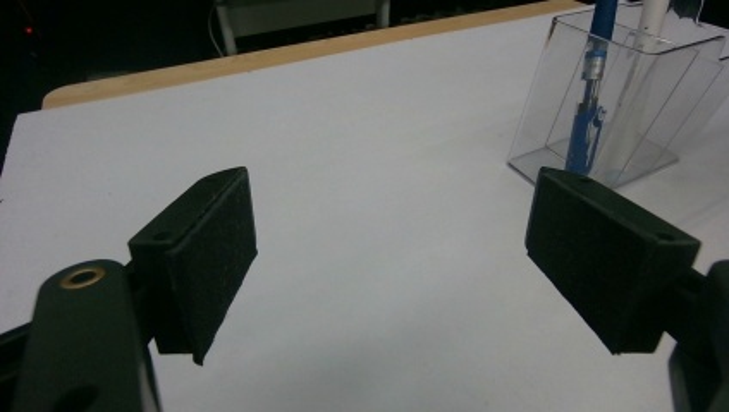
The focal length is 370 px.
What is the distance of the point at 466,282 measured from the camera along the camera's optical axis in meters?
0.205

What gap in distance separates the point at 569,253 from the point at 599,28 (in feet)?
0.636

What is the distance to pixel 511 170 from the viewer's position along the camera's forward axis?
0.276 meters

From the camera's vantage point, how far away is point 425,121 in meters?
0.325

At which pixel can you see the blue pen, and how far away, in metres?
(590, 95), 0.203 metres

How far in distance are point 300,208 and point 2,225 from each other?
18.5cm

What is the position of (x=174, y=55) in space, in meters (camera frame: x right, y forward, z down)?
(-0.920, 1.796, -0.731)

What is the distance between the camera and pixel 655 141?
237 millimetres

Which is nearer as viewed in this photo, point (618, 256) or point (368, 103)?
point (618, 256)

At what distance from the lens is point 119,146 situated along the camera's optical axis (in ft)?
0.969

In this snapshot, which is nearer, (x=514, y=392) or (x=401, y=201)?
(x=514, y=392)

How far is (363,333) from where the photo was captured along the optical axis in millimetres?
183

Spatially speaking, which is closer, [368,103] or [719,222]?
[719,222]

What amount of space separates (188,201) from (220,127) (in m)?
0.256

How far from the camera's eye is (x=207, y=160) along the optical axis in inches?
11.15

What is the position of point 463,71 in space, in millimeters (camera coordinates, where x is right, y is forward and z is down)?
(105, 396, -144)

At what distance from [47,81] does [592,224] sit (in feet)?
6.629

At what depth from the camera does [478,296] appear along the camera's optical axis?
19.9 centimetres

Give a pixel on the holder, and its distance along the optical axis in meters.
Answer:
[661,95], 0.201 meters
